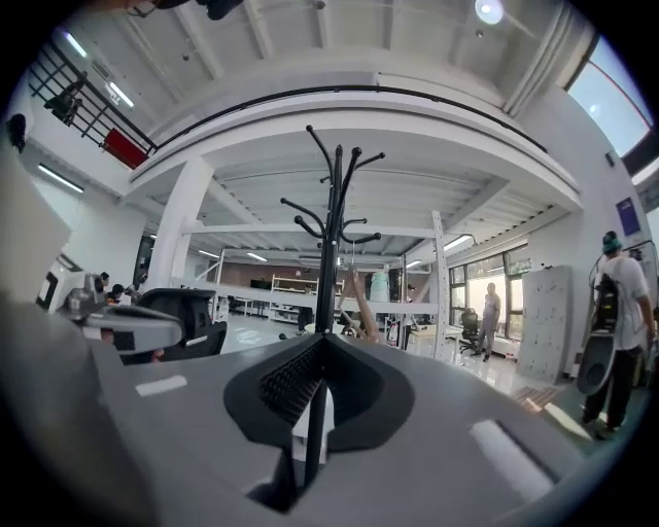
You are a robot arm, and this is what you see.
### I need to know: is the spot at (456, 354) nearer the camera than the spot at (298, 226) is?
no

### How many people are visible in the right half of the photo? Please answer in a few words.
Two people.

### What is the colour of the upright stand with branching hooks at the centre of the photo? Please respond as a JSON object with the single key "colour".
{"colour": "black"}

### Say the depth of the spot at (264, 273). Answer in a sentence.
The spot at (264, 273) is at a depth of 16.5 feet.

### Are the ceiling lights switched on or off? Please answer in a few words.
Switched on.

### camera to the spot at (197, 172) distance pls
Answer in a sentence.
The distance between the lens and the spot at (197, 172) is 3.6 feet.

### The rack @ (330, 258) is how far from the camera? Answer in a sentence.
The rack @ (330, 258) appears at a camera distance of 1.4 feet.

